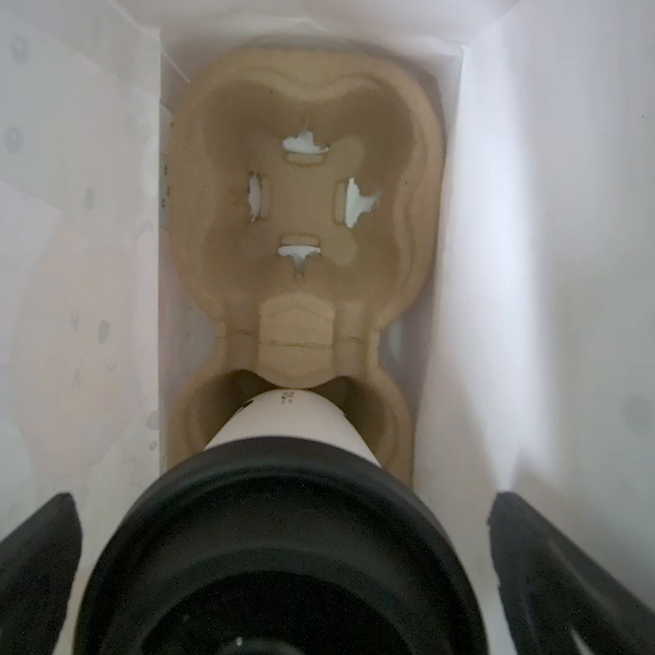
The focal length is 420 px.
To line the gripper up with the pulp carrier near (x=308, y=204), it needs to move 0.8 cm right.
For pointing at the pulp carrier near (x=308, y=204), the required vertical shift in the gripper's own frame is up.
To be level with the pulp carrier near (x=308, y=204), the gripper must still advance 10.3 cm.
